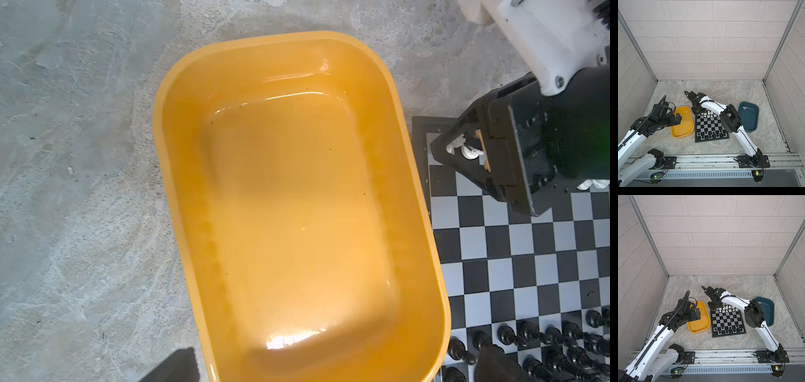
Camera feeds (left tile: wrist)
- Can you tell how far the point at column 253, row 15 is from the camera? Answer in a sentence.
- It's roughly 27.3 centimeters from the lens.
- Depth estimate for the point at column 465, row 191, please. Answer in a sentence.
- I'd estimate 26.6 centimeters.
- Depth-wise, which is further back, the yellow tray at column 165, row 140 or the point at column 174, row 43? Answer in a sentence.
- The point at column 174, row 43 is the more distant one.
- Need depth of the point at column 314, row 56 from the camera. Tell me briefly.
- Somewhere near 22.8 centimeters.
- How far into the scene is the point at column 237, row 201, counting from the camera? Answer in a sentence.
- The point at column 237, row 201 sits about 25.3 centimeters away.
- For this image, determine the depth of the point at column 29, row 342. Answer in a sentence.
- I'd say 22.8 centimeters.
